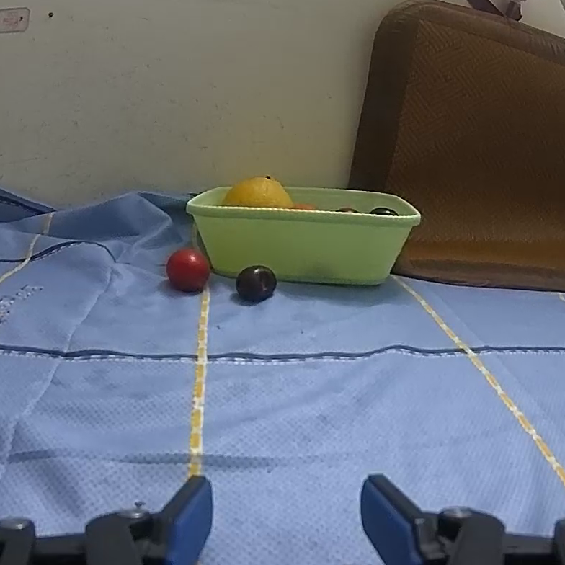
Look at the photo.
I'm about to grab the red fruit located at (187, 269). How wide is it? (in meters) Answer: Around 0.029 meters, I'd say.
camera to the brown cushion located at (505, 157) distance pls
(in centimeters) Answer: That's 51.8 centimeters.
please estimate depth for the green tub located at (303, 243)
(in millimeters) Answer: Roughly 367 millimeters.
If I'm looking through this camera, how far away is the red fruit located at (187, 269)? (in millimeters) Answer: That's 342 millimeters.
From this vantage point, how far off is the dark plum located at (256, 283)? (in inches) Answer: Maybe 13.3 inches.
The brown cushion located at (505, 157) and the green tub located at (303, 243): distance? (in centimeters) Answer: About 30.3 centimeters apart.
